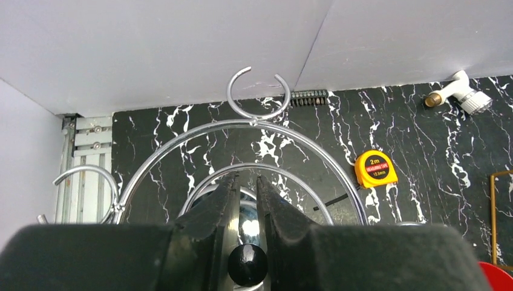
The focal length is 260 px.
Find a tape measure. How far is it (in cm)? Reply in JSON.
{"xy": [374, 170], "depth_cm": 40.6}
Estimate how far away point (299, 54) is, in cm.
36.7
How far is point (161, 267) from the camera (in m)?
0.032
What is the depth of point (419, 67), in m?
0.448
